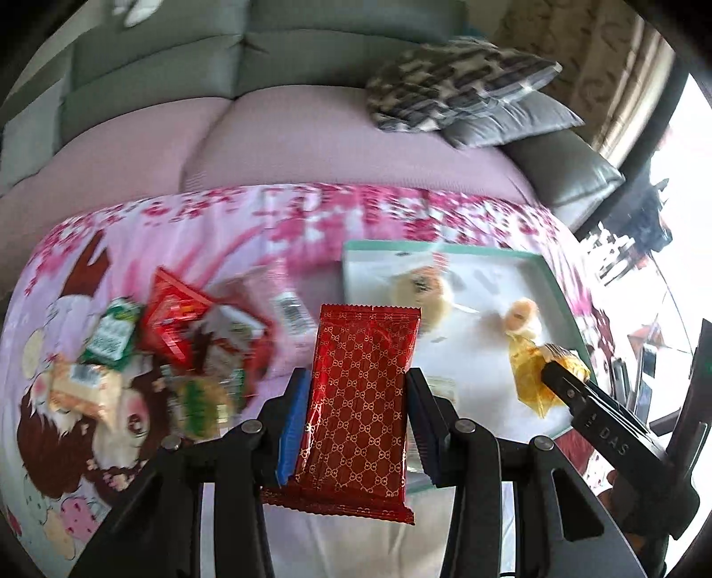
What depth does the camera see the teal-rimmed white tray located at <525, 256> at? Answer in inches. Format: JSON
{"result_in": 12.9}
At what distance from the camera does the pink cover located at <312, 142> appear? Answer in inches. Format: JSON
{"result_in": 15.9}
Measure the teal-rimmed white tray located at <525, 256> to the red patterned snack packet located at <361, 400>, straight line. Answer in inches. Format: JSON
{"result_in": 13.3}
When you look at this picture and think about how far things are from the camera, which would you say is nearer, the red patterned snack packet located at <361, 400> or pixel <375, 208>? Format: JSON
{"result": "red patterned snack packet located at <361, 400>"}
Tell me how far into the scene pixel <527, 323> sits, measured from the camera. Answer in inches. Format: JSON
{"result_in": 9.8}
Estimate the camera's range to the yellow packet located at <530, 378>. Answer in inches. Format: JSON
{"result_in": 6.8}
